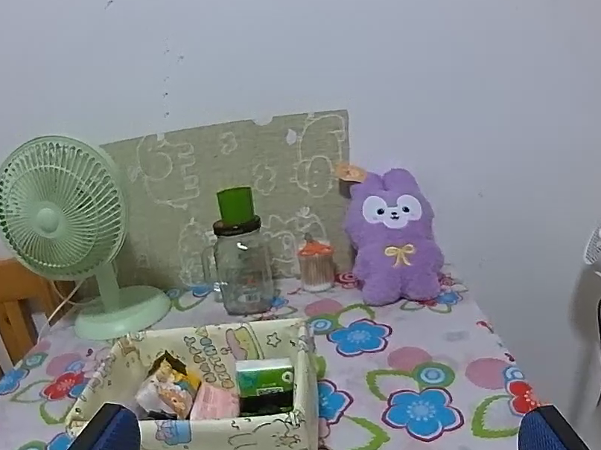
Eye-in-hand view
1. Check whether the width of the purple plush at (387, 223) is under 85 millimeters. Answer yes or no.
no
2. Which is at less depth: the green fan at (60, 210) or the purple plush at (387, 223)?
the green fan
